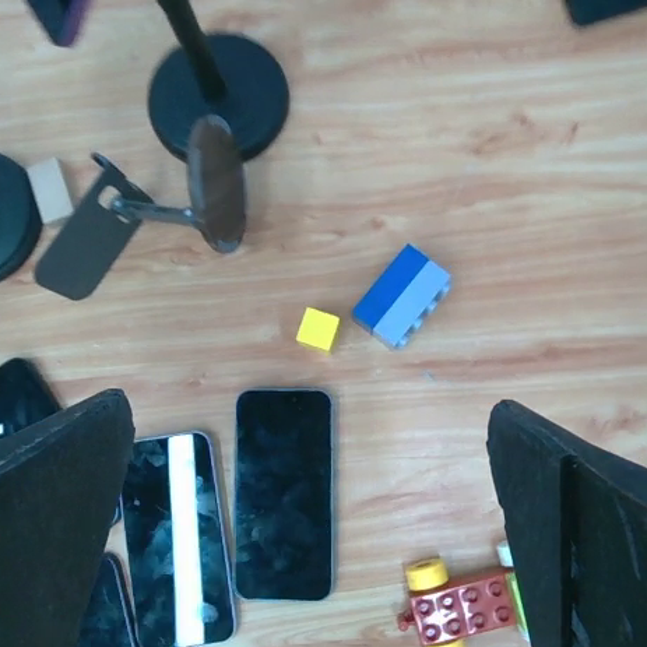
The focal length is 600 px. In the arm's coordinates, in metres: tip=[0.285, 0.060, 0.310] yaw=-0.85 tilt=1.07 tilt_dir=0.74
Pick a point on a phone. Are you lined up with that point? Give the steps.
Phone: at (285, 415)
Where the gripper would land if lowered straight down: (342, 435)
Offset right in the image ≈ -0.041 m
Offset up in the image ≈ 0.014 m
Image right, in the arm's axes = (cos(yaw), sin(yaw)) = (cos(-0.85), sin(-0.85)) = (0.660, -0.751)
Image up, in the arm's axes = (-sin(yaw), cos(yaw)) = (0.751, 0.660)
Move = offset right × image right + offset up × image up = -0.041 × (0.660, -0.751) + 0.014 × (0.751, 0.660) = (-0.017, 0.040) m
Goal = tip + move = (0.285, 0.060) + (-0.017, 0.040) = (0.268, 0.100) m
Length of the move = √((-0.017)² + 0.040²) = 0.043 m
Lined up (within 0.02 m)? 0.043 ≥ 0.02, so no
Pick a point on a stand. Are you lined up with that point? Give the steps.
Stand: at (220, 77)
Where the gripper would land if lowered straight down: (342, 435)
Offset right in the image ≈ -0.087 m
Offset up in the image ≈ 0.262 m
Image right, in the arm's axes = (cos(yaw), sin(yaw)) = (cos(-0.85), sin(-0.85)) = (0.660, -0.751)
Image up, in the arm's axes = (-sin(yaw), cos(yaw)) = (0.751, 0.660)
Move = offset right × image right + offset up × image up = -0.087 × (0.660, -0.751) + 0.262 × (0.751, 0.660) = (0.139, 0.238) m
Goal = tip + move = (0.285, 0.060) + (0.139, 0.238) = (0.424, 0.298) m
Length of the move = √(0.139² + 0.238²) = 0.276 m
Lined up (within 0.02 m)? 0.276 ≥ 0.02, so no
